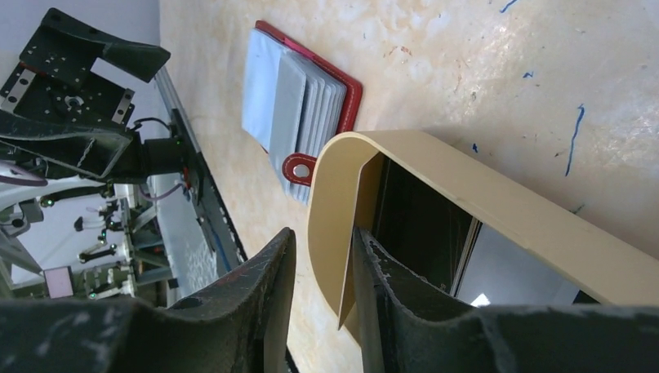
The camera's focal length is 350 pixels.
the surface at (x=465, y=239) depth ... 15.5 centimeters
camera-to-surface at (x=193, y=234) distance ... 68.3 centimeters
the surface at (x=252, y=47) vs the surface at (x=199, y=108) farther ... The surface at (x=199, y=108)
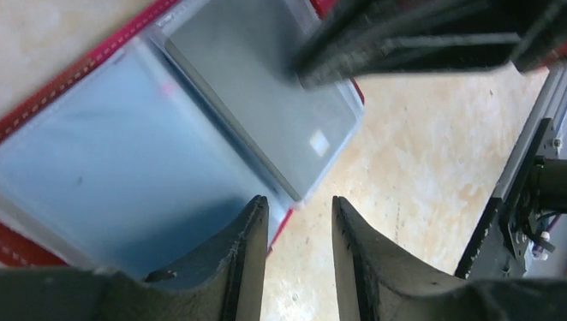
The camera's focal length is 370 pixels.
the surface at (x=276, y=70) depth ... 14.9 centimeters
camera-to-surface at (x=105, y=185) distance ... 11.2 centimeters
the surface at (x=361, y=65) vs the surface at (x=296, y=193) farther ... The surface at (x=296, y=193)
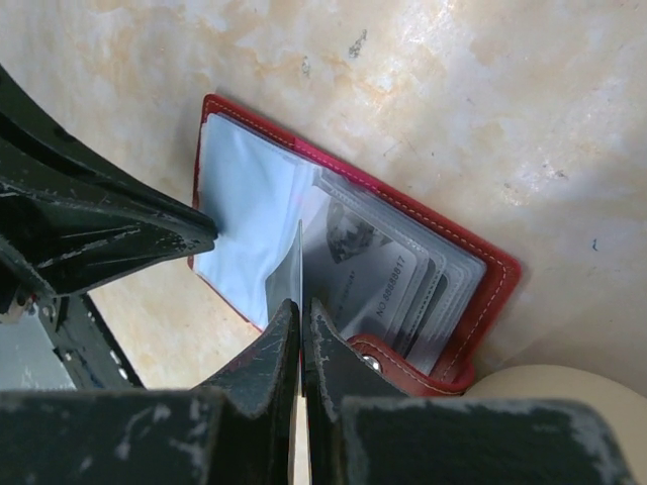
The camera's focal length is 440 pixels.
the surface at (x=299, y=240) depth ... 18.0 centimeters
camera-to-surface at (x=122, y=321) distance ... 34.7 centimeters
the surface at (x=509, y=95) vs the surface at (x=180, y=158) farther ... The surface at (x=180, y=158)
